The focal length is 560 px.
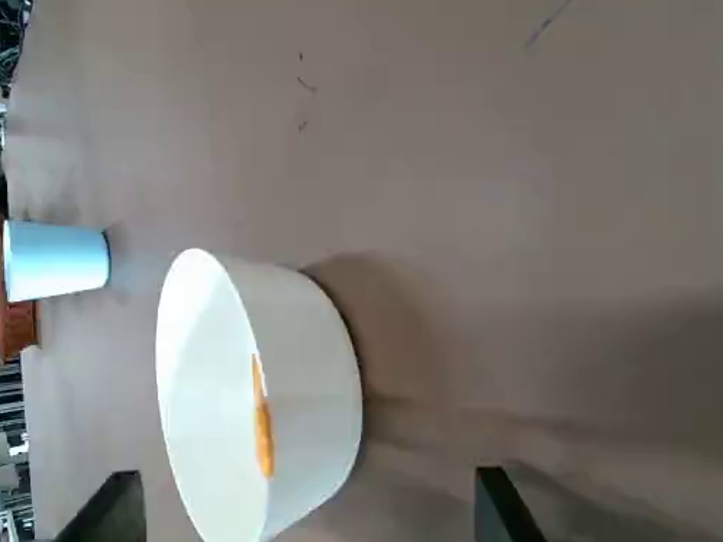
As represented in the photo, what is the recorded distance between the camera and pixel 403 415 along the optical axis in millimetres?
192

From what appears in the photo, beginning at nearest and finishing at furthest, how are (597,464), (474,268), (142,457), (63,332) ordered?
(597,464) → (474,268) → (142,457) → (63,332)

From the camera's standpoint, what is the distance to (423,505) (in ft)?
0.607

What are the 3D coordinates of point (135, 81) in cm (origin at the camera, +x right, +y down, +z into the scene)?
(-17.9, -15.0, 43.8)

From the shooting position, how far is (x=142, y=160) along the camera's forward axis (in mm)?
431

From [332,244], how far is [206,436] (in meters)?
0.113

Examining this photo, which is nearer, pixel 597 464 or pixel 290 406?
pixel 597 464

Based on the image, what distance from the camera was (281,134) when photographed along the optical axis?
0.251 m

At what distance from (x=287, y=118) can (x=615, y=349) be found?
0.171m

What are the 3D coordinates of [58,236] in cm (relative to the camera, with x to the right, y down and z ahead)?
(-27.8, -3.1, 50.4)

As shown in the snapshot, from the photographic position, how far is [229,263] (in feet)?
0.659

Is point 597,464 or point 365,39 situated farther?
point 365,39

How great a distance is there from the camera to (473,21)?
159 millimetres

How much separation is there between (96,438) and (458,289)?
1.994ft

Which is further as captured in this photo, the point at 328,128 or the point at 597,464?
the point at 328,128

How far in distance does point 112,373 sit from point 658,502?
0.534 m

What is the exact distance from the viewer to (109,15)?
496 millimetres

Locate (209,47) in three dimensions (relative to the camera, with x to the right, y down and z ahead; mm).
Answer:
(-86, -126, 314)

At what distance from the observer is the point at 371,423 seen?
0.677 ft

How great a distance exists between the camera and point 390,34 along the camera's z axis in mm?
188

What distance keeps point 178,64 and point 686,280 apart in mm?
329

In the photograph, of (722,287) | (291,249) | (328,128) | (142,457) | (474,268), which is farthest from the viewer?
(142,457)
